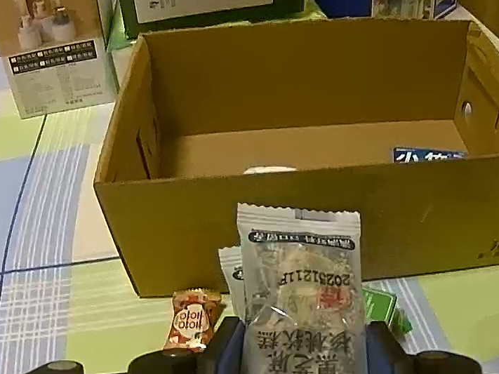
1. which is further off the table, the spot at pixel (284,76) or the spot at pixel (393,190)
The spot at pixel (393,190).
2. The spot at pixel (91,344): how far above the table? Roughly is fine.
About 0 centimeters.
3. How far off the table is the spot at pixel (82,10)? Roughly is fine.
About 13 centimeters.
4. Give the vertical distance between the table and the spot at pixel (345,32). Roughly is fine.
About 12 centimeters.
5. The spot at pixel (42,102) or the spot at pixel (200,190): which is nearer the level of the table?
The spot at pixel (42,102).
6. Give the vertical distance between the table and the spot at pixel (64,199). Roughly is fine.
About 0 centimeters.
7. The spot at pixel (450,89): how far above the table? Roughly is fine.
About 5 centimeters.
